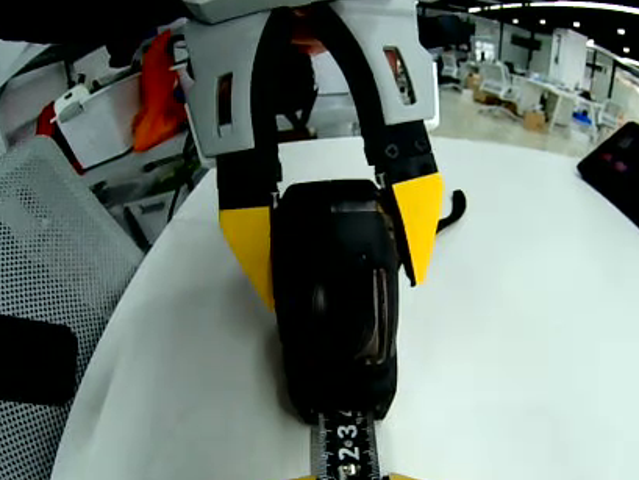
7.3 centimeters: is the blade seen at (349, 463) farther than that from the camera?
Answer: Yes.
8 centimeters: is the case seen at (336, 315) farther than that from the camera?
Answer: Yes.
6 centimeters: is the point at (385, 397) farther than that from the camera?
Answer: Yes.
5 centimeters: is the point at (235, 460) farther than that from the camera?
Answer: Yes.
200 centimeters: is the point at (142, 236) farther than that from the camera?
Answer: No.
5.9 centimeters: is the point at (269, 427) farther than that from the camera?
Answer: Yes.
